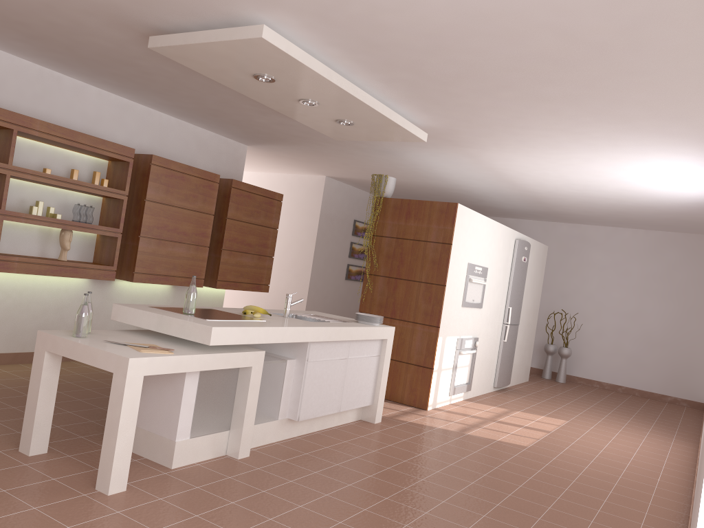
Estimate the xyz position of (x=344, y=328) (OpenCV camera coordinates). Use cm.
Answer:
(-5, 46, 439)

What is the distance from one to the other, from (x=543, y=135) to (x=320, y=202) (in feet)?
14.3

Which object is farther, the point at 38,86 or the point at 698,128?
the point at 38,86

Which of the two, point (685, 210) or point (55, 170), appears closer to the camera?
point (55, 170)

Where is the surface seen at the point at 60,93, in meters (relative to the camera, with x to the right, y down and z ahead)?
(-2.49, -1.46, 5.21)

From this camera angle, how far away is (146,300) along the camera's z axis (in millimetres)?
6256

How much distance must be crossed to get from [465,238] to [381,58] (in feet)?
9.18

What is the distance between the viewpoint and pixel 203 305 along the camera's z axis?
6.97 meters

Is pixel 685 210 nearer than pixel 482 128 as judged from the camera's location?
No

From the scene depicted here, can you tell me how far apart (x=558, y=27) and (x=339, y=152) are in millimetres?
4065

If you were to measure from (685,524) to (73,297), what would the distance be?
5.07m

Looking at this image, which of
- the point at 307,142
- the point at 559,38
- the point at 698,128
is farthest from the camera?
the point at 307,142

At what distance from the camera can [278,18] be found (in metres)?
3.30

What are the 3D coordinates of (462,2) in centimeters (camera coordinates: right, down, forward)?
(51, -120, 280)

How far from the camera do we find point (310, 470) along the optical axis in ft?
11.8

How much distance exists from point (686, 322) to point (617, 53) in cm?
704

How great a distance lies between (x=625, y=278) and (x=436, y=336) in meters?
4.93

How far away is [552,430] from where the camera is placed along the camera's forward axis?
19.0 feet

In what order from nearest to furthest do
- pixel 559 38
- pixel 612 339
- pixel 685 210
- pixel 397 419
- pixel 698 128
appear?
pixel 559 38
pixel 698 128
pixel 397 419
pixel 685 210
pixel 612 339

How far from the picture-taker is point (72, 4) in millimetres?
3556

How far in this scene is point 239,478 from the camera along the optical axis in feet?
10.8

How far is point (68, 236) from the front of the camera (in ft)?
16.9

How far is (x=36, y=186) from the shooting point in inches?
199
